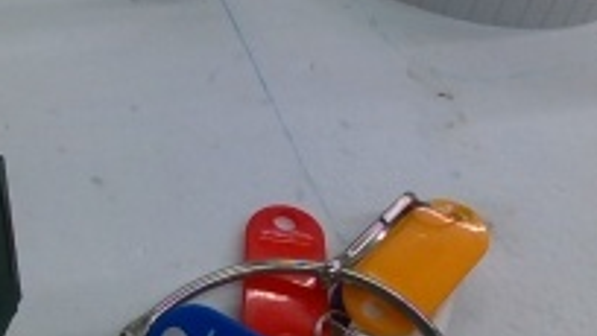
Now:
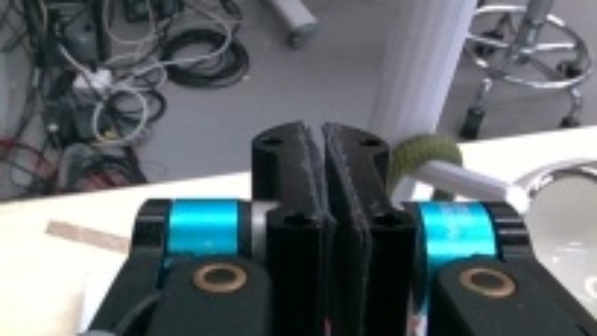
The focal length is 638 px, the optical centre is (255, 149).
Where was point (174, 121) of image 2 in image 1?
out of view
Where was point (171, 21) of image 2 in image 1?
out of view
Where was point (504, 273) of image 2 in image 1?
on the gripper
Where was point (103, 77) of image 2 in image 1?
out of view
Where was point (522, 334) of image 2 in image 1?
on the gripper
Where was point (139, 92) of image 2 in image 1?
out of view
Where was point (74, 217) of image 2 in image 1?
out of view
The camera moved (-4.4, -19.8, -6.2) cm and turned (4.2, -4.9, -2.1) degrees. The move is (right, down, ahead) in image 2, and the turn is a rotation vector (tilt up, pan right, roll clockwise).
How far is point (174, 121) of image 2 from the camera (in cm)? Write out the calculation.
In image 1: out of view, so can't triangulate
Estimated depth ≈ 143.3 cm
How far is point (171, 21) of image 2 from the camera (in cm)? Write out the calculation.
In image 1: out of view, so can't triangulate
Estimated depth ≈ 167.9 cm
